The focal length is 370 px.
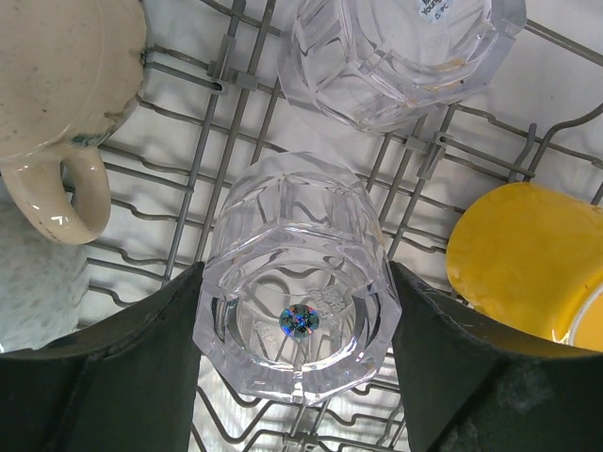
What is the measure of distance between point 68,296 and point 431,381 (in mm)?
160

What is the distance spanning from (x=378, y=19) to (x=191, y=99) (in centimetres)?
11.6

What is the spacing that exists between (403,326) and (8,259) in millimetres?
153

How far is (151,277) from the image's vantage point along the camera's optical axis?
0.729ft

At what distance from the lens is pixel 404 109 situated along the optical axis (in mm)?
134

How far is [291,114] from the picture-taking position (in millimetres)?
207

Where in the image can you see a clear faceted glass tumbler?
(287,226)

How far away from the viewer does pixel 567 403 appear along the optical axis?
51mm

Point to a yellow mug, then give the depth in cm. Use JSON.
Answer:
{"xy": [528, 268], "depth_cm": 17.9}

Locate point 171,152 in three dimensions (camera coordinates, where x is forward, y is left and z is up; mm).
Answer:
(205, 74, 42)

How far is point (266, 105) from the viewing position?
0.667ft

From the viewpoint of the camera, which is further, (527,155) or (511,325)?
(527,155)

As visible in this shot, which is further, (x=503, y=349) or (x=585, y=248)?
(x=585, y=248)

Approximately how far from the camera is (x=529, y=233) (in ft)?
0.615

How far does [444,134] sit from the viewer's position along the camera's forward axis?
0.217 m

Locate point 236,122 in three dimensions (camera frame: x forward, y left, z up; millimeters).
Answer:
(203, 37, 57)

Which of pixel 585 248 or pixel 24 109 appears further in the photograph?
pixel 585 248

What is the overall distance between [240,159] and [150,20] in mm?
82

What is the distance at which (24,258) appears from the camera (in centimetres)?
15.0

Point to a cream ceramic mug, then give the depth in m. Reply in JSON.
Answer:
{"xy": [66, 75], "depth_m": 0.114}
